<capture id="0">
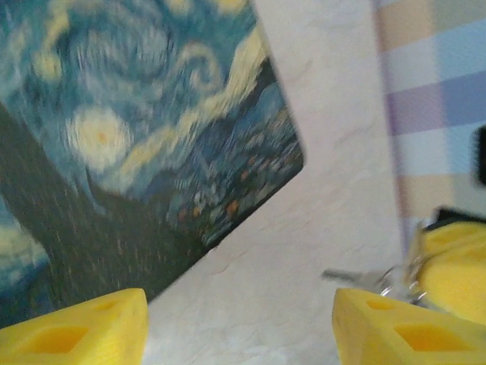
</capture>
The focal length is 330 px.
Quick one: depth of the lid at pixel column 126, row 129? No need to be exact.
17 cm
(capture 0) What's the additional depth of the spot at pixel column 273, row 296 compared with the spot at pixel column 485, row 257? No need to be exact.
21 cm
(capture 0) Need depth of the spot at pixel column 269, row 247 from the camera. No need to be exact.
37 cm
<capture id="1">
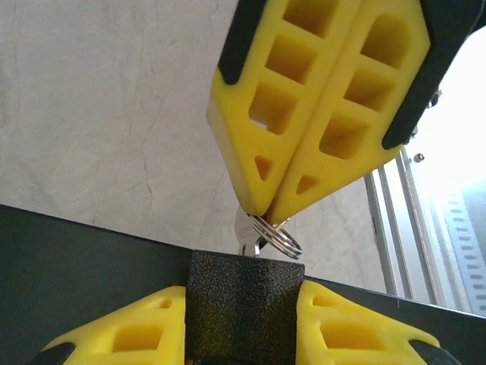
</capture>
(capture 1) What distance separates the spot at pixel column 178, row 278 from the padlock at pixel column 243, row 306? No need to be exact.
3 cm
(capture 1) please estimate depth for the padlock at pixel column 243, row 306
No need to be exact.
8 cm
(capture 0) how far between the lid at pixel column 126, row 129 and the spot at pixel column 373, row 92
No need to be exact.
53 cm
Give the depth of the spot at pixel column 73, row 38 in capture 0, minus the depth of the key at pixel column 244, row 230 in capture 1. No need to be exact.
6 cm
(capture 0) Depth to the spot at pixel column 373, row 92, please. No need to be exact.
59 cm
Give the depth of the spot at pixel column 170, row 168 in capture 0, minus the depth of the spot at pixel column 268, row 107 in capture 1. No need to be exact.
11 cm
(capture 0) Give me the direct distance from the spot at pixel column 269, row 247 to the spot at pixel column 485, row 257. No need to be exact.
23 cm
